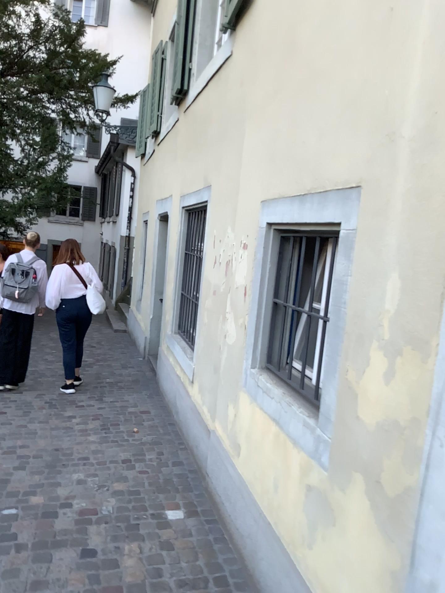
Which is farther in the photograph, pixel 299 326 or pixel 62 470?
pixel 62 470

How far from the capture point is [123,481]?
3.29 meters

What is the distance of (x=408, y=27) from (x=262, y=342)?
160 centimetres

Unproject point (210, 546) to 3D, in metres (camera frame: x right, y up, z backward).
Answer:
(-0.06, -1.37, -2.62)

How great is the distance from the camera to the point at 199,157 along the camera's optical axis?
4434 mm

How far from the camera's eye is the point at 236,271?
10.3ft

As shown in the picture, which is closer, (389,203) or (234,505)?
(389,203)

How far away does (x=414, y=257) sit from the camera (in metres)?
1.35

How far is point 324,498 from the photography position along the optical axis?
1.76 meters

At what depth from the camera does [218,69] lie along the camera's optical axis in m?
3.90

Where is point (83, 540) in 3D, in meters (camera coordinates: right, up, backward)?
(-0.73, -1.32, -2.60)

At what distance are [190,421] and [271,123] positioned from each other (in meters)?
2.40

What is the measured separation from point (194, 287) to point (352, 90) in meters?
2.95

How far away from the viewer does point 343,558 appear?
62.7 inches

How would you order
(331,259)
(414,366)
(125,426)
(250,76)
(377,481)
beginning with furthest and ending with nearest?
(125,426) → (250,76) → (331,259) → (377,481) → (414,366)

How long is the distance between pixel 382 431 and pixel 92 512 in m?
2.10

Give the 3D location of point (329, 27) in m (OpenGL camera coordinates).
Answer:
(0.43, 1.05, -1.97)

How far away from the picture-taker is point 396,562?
4.39ft

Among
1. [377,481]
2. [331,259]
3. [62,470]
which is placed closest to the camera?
[377,481]

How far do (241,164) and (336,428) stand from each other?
1.90m

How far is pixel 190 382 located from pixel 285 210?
90.1 inches

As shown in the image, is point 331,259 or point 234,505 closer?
point 331,259

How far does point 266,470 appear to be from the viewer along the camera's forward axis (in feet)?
7.58
